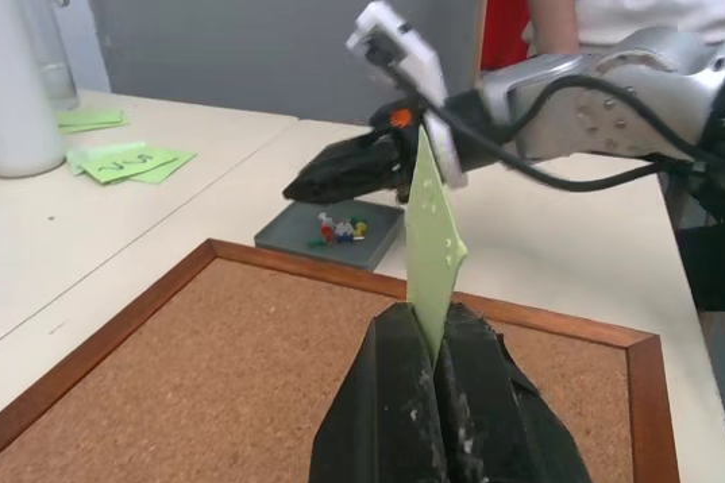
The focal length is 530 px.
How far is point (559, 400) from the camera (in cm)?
26.6
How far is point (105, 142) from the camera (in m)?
0.581
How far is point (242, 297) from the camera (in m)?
0.336
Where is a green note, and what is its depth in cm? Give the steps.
Pixel: (112, 167)
Edges: (90, 173), (174, 151)
Size in the image = sqrt((174 - 90)**2 + (173 - 151)**2) = 87 px
Actual size ~ 8.7 cm
Depth = focal length * actual size / size in the image = 530 * 8.7 / 87 = 53.0 cm
